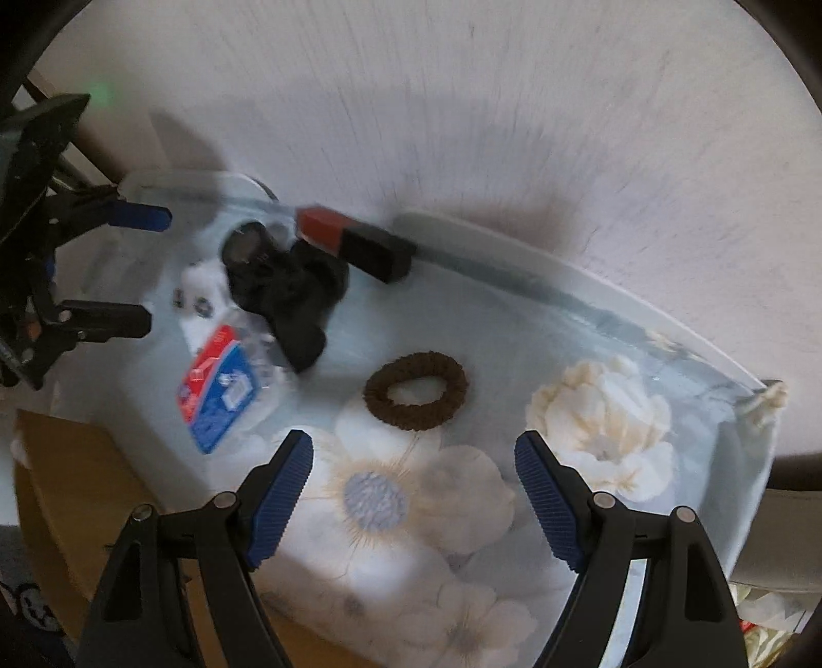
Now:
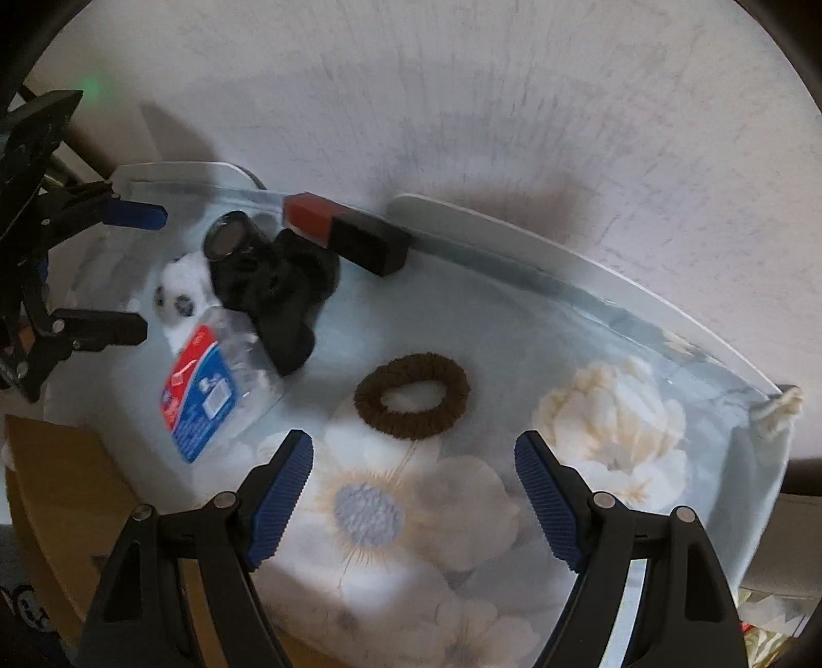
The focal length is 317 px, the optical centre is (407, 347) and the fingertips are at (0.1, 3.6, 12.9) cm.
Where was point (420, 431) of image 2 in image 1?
[423, 423]
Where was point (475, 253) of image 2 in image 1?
[472, 262]
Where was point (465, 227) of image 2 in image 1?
[464, 239]
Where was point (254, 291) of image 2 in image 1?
[271, 296]
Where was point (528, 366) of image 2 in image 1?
[521, 363]
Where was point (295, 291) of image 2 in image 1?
[308, 296]
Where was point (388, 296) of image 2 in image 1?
[394, 301]
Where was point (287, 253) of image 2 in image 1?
[302, 261]
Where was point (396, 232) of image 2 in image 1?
[401, 243]
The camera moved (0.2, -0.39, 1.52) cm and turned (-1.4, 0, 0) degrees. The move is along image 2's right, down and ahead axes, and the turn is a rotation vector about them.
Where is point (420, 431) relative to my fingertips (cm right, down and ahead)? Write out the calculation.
Same point in image 1: (423, 423)
Lens distortion: small
Corrected for the turn = (423, 423) rotated by (1.4, 0, 0) degrees = (423, 415)
Disparity in y = 415 - 431 = -16 px
Pixels from centre = 415 - 347 = 68 px
Depth = (focal length * move down - pixels from centre * move ahead) / disparity = (317 * (-0.39) - 68 * 1.52) / (-16) = (-123.63 - 103.36) / (-16) = -226.99 / (-16) = 14.2 cm
Right of the camera = (x - centre x) * depth / focal length = (420 - 407) * 14.2 / 317 = 0.6 cm
Down from the camera = (y - centre y) * depth / focal length = (431 - 347) * 14.2 / 317 = 3.8 cm
From the fingertips = (right, down, depth) - fingertips = (0.6, 3.8, 14.2) - (0.1, 3.6, 12.9) = (0.5, 0.2, 1.3) cm
Would closing now pinch that exact spot? maybe
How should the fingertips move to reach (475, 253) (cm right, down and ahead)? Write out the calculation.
Same point in image 1: (472, 262)
Lens distortion: small
Corrected for the turn = (472, 262) rotated by (1.4, 0, 0) degrees = (472, 254)
Disparity in x = 472 - 475 = -3 px, too small to triangulate
Depth ≈ 14.6 cm
Right of the camera ≈ 3.3 cm
Down from the camera ≈ -4.6 cm
From the fingertips = (right, down, depth) - fingertips = (3.3, -4.6, 14.6) - (0.1, 3.6, 12.9) = (3.2, -8.2, 1.7) cm
Would closing now pinch that exact spot? no
